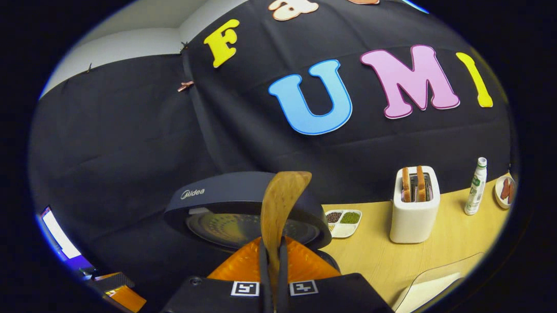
As the crow flies, point (333, 213) to the wooden spoon at (281, 205) is 59.9cm.
As the crow flies, point (163, 114) to point (215, 154) is 42.0cm.
As the crow flies, point (204, 164) to point (365, 184) is 84.5cm.
As the crow flies, point (157, 225) to point (283, 168) is 86.9cm.
